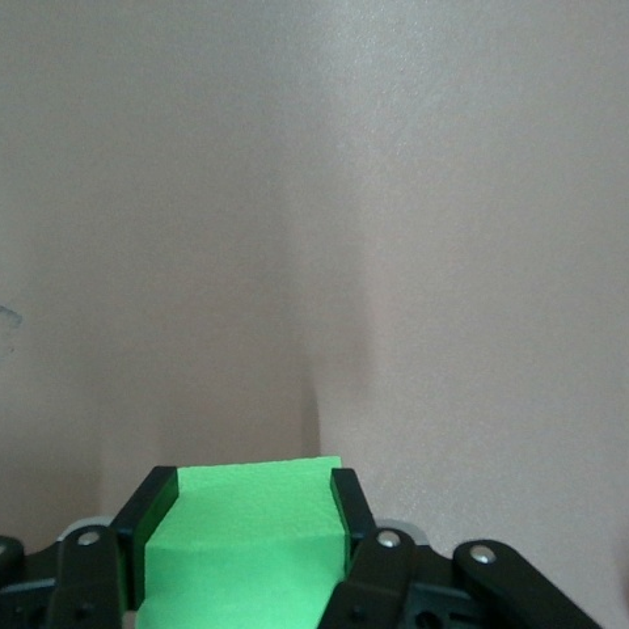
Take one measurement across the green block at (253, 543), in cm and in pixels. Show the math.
True size ≈ 5.1 cm
Edge pixels: (146, 543), (346, 543)
Apparent size = 346 - 146 = 200 px
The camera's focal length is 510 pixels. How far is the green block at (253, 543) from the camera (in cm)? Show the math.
Depth = focal length × true size / apparent size = 510 × 5.1 / 200 = 13.0 cm
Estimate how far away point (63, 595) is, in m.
0.089
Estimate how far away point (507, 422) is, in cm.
21.2
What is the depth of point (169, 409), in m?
0.222
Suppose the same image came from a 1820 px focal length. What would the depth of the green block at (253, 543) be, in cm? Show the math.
Depth = focal length × true size / apparent size = 1820 × 5.1 / 200 = 46.4 cm
